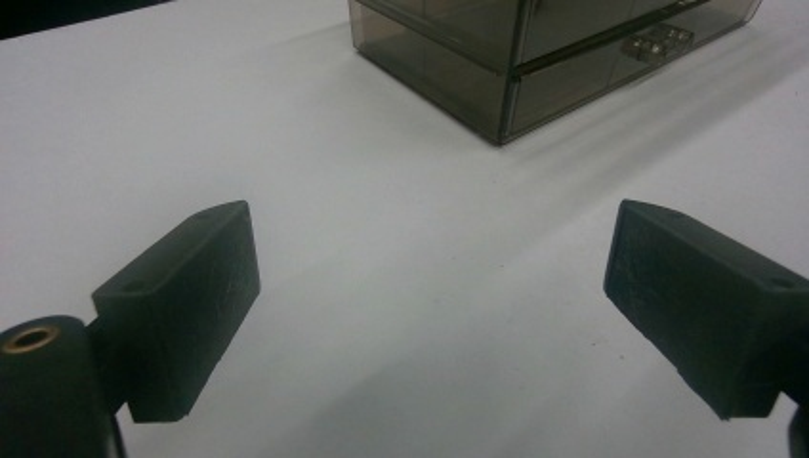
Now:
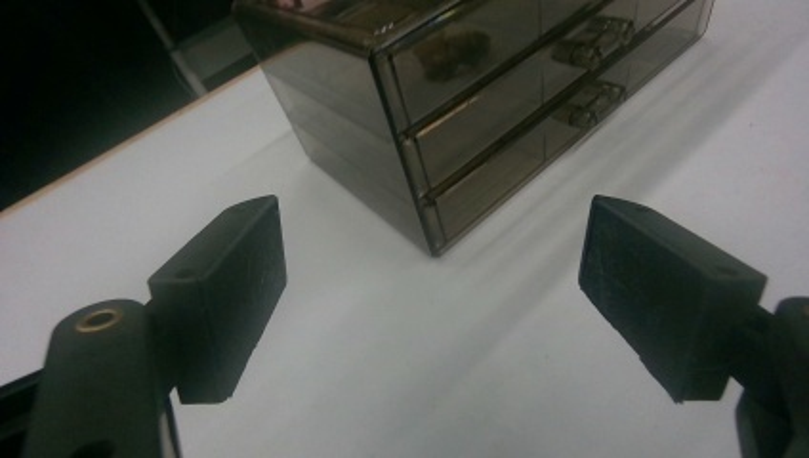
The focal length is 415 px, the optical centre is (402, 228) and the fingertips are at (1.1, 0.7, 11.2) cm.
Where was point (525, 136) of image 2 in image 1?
[604, 49]
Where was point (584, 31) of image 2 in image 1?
out of view
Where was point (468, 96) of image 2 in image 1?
out of view
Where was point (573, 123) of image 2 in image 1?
[641, 56]
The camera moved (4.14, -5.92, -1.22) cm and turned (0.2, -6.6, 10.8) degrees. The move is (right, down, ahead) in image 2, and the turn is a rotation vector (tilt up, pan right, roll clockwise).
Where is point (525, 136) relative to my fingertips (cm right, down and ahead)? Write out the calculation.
In image 1: (604, 49)
Lens distortion: small
Without the rotation = (604, 49) rotated by (-0.2, 6.6, -10.8) degrees = (626, -2)
Parallax in y = -2 - 136 = -138 px
Pixels from centre = -2 - 228 = -230 px
Depth = (focal length * move down - pixels from centre * move ahead) / parallax = (415 * (-5.92) - (-230) * (-1.22)) / (-138) = (-2456.8 - 280.6) / (-138) = -2737.4 / (-138) = 19.8 cm
Right of the camera = (x - centre x) * depth / focal length = (525 - 402) * 19.8 / 415 = 5.9 cm
Down from the camera = (y - centre y) * depth / focal length = (136 - 228) * 19.8 / 415 = -4.4 cm
From the fingertips = (right, down, depth) - fingertips = (5.9, -4.4, 19.8) - (1.1, 0.7, 11.2) = (4.8, -5.1, 8.6) cm
Would closing now pinch that exact spot? no
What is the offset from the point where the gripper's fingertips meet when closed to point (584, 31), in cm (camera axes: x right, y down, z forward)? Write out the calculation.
In image 1: out of view, so can't triangulate
Depth ~ 18.7 cm
Right of the camera ~ 8.3 cm
Down from the camera ~ -9.0 cm
From the fingertips = (right, down, depth) - fingertips = (8.3, -9.0, 18.7) - (1.1, 0.7, 11.2) = (7.2, -9.7, 7.5) cm
Would closing now pinch that exact spot? no
